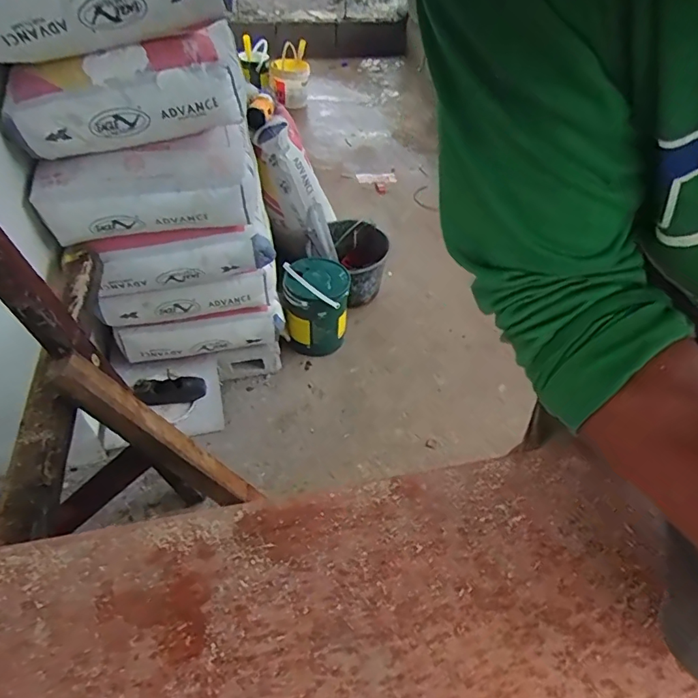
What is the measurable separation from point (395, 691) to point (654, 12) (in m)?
0.46

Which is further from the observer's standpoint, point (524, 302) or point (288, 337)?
point (288, 337)

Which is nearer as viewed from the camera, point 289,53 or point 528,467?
point 528,467

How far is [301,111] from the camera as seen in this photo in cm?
252.1

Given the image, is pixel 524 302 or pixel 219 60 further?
pixel 219 60

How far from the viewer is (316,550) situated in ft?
1.56

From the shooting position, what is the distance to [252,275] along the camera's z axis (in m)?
1.09

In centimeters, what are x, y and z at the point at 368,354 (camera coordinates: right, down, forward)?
(5.6, 1.6, 146.1)

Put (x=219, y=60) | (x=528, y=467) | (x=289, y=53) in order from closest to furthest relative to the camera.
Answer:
(x=528, y=467) < (x=219, y=60) < (x=289, y=53)

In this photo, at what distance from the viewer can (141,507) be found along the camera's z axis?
1.06m

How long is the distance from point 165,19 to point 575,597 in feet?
2.79

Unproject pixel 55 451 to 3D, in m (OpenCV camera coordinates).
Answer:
(-0.368, 0.129, 0.625)

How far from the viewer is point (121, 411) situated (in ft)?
2.33

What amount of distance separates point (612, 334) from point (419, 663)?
31.8 centimetres

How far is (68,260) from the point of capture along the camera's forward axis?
0.88m

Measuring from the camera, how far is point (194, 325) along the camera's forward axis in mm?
1152

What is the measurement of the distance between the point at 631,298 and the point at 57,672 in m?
0.49

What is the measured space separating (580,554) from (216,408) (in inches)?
32.87

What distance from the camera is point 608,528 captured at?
0.51 m

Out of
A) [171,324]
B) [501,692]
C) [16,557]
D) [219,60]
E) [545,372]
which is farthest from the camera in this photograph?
[171,324]

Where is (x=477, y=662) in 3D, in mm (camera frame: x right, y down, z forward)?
(108, 262, 418)

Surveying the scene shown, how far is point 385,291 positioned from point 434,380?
0.40 metres

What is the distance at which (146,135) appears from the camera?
2.623ft
